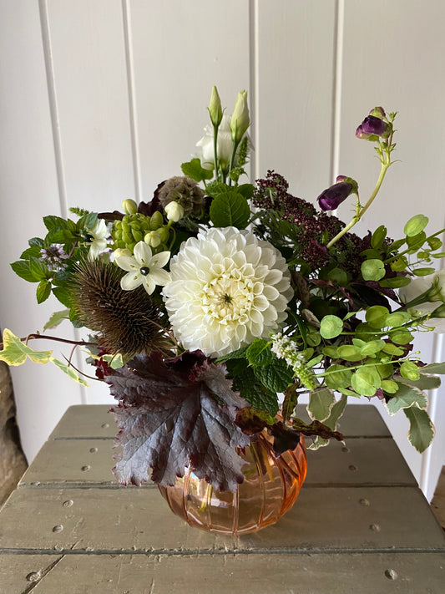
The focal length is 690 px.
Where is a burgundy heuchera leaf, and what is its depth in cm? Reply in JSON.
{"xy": [175, 423], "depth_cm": 51.0}
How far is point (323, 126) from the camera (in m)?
0.793
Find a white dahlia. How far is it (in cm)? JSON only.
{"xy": [226, 291], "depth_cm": 48.2}
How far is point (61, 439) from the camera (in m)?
0.761
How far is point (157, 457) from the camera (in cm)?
50.5
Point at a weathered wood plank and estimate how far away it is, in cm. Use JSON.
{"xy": [320, 464], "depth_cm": 70.2}
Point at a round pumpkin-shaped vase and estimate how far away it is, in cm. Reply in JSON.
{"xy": [249, 495], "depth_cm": 58.0}
